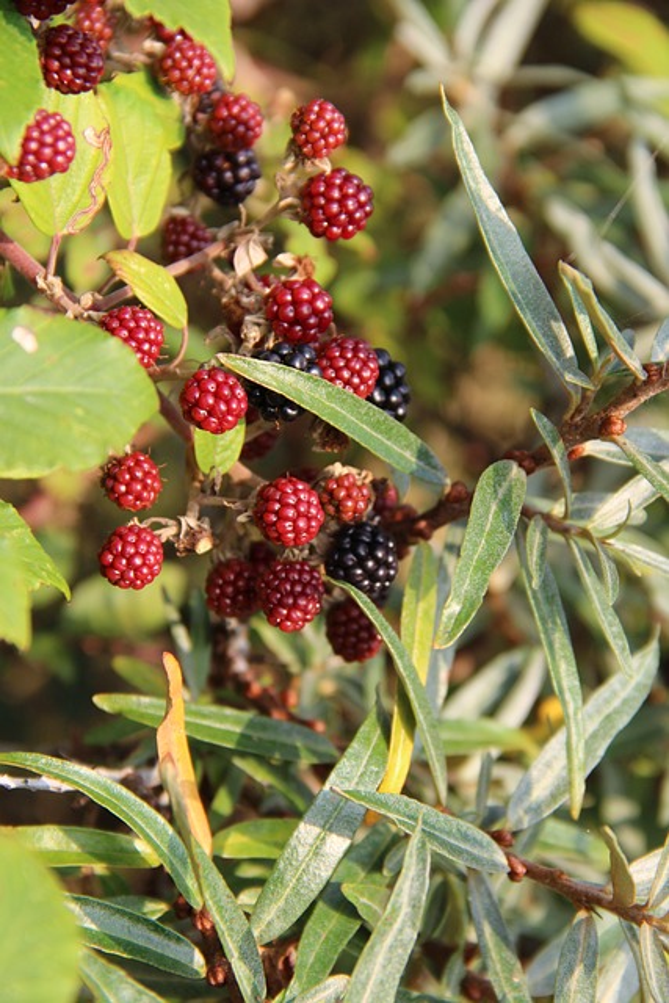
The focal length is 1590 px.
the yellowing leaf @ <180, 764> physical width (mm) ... 7
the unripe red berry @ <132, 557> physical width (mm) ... 13
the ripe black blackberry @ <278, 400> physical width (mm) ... 14
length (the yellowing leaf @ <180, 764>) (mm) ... 40
